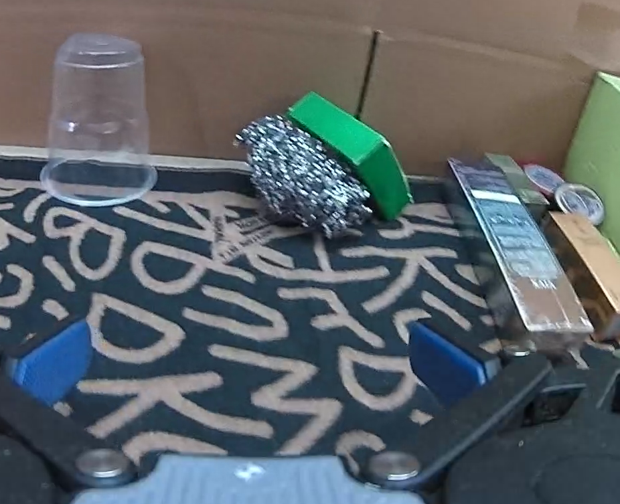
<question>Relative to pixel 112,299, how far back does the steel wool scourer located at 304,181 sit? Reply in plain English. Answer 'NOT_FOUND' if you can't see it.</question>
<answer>42 mm behind.</answer>
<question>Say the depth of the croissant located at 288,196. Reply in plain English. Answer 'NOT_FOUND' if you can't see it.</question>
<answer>NOT_FOUND</answer>
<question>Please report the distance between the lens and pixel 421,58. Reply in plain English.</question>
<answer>I'd say 270 mm.</answer>
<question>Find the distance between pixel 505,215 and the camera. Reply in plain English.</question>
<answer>It's roughly 264 mm from the lens.</answer>
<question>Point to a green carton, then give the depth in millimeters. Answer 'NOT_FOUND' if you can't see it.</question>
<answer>354,154, 231 mm</answer>
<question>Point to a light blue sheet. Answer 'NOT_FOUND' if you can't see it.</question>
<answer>NOT_FOUND</answer>
